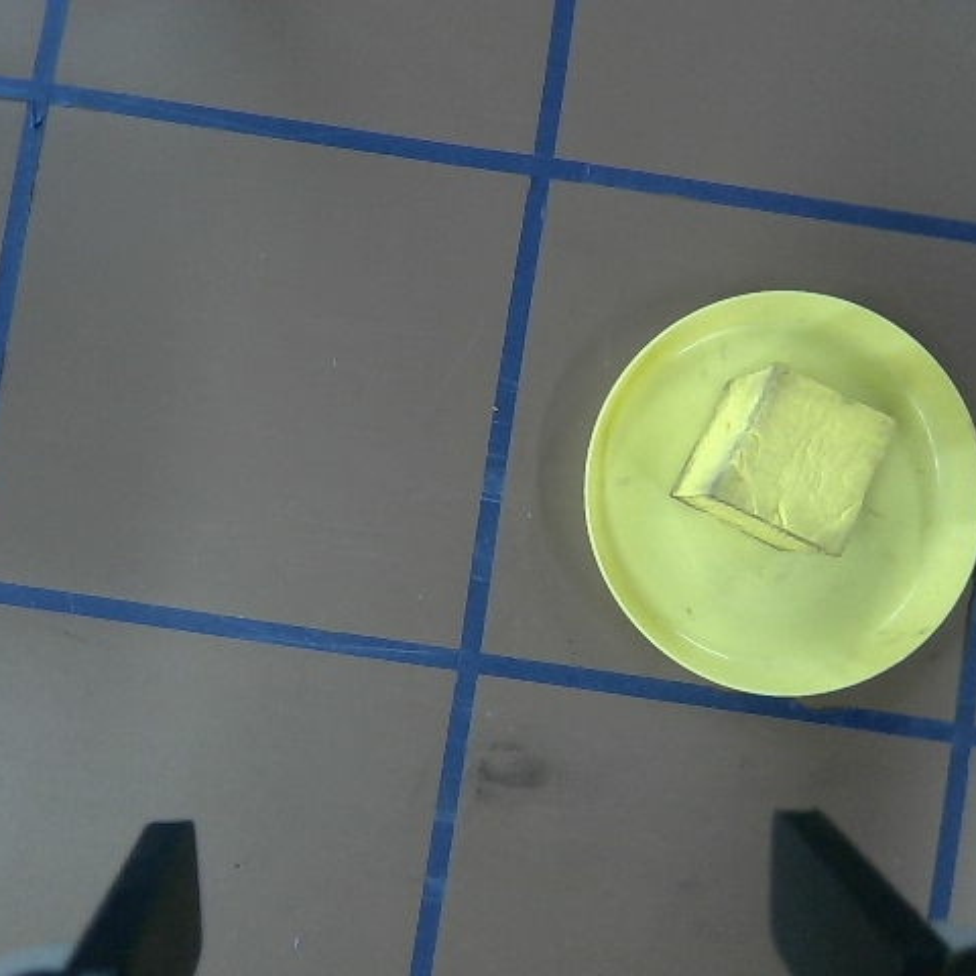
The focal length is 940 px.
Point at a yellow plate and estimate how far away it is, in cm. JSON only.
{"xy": [757, 619], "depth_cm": 43.8}
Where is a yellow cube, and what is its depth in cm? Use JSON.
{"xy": [789, 452], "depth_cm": 38.3}
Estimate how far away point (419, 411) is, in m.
0.442
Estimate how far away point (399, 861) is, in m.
0.437
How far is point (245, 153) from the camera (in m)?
0.444
